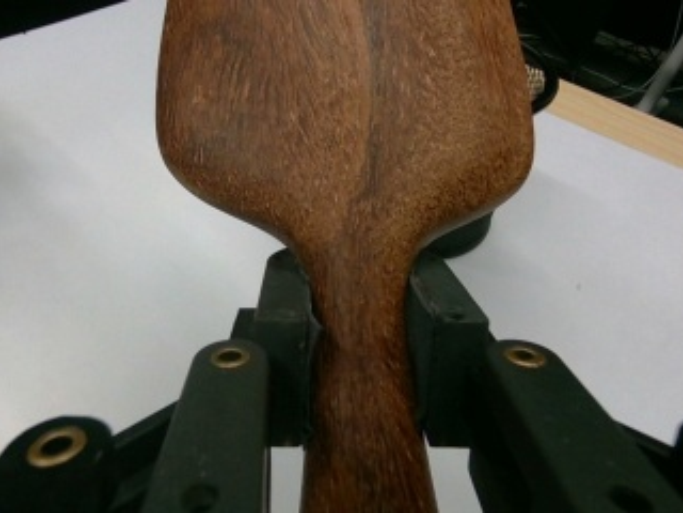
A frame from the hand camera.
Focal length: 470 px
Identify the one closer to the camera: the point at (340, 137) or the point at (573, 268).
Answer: The point at (340, 137).
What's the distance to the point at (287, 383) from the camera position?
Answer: 6.8 cm.
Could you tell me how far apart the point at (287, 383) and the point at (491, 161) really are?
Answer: 4.9 cm.
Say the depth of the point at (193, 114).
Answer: 7.5 cm.
